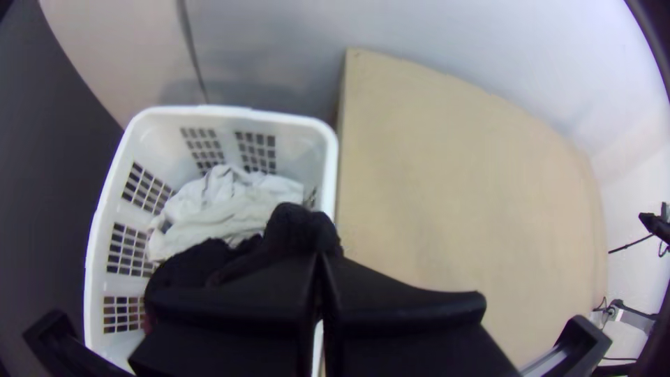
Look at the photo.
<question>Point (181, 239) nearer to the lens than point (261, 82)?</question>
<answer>yes</answer>
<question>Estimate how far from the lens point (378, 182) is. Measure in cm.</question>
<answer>36.4 centimetres from the camera.</answer>
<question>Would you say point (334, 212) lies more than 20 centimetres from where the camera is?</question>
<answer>yes</answer>
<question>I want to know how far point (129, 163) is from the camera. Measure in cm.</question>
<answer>Its depth is about 35.8 centimetres.</answer>
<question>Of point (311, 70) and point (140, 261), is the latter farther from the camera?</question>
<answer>no</answer>
